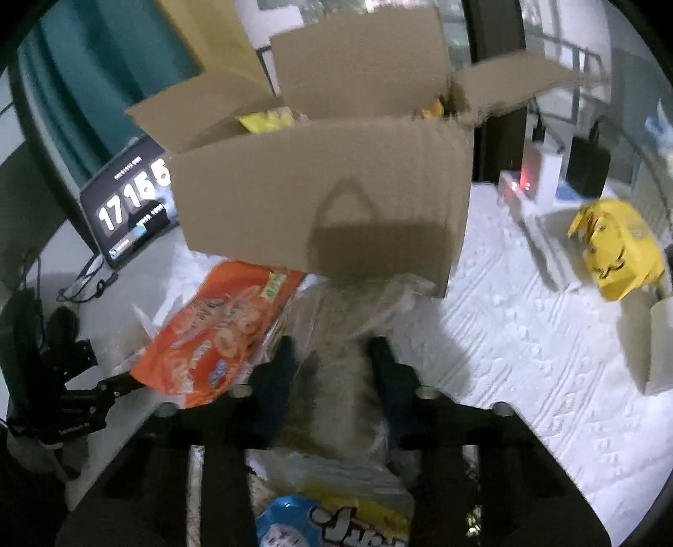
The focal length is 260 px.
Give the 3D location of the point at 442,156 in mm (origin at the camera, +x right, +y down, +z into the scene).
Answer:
(59, -64, 120)

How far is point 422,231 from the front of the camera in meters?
0.146

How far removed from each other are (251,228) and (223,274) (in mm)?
60

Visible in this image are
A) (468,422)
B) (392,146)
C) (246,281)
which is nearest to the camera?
(468,422)

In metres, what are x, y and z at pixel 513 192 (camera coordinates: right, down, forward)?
(0.191, -0.087, 0.216)

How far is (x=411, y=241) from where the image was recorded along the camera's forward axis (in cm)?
15.3

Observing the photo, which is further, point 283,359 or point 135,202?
point 135,202

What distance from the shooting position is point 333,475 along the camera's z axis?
0.386 ft

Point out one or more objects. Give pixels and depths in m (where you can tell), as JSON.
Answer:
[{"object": "blue packet", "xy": [332, 524]}, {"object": "cardboard box", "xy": [324, 202], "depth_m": 0.162}]

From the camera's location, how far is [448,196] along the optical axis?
5.12 inches

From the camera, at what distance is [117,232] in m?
0.327

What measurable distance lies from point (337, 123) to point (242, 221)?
111mm

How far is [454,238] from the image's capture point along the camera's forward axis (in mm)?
142

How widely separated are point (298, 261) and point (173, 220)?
11.68 inches

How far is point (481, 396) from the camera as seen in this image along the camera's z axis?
13.1cm

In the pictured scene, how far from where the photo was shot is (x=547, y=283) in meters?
0.164

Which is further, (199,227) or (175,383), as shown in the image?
(199,227)

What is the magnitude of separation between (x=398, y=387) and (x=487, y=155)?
1.194 feet
